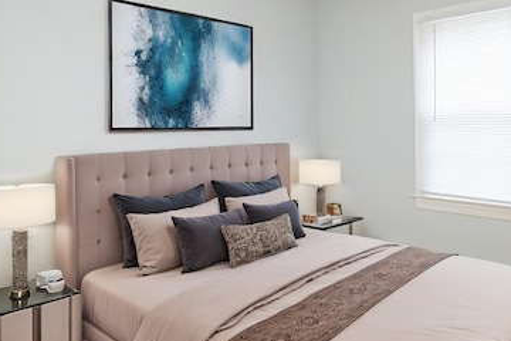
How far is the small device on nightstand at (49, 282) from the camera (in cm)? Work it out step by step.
Edges: (35, 281), (64, 281)
Actual span ~ 16.0 cm
Span in pixels = 64 - 35 = 29 px
Focal length ~ 450 px
Depth = focal length * actual span / span in pixels = 450 * 16.0 / 29 = 248.3 cm
